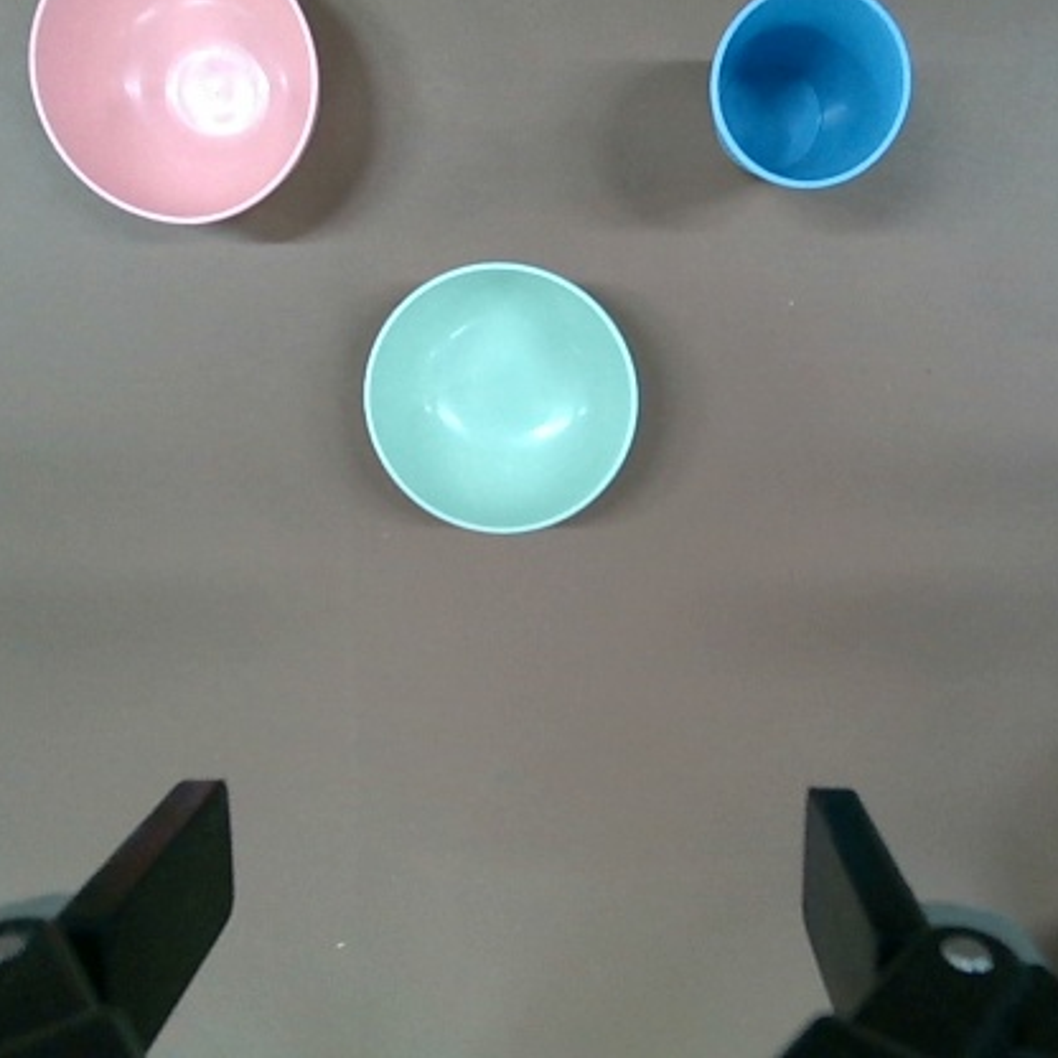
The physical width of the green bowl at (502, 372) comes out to 14 centimeters.
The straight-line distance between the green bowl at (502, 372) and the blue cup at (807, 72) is 22 centimeters.
